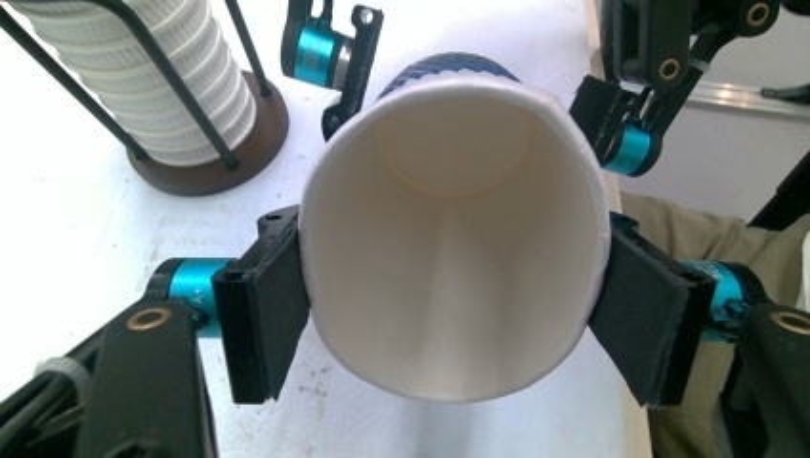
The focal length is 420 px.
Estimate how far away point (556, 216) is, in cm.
10.0
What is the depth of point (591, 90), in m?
0.122
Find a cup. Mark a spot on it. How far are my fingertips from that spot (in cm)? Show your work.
Where the fingertips would meet: at (440, 256), depth ≈ 11.4 cm
Cup: at (453, 226), depth ≈ 14.9 cm
Forward = object depth - fingertip depth = 14.9 - 11.4 = 3.5 cm
Right of the fingertips ≈ 0.8 cm
Down from the fingertips ≈ -0.8 cm
Total distance = √(forward² + right² + down²) = √(3.5² + 0.8² + (-0.8)²) = 3.7 cm
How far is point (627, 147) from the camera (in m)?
0.119
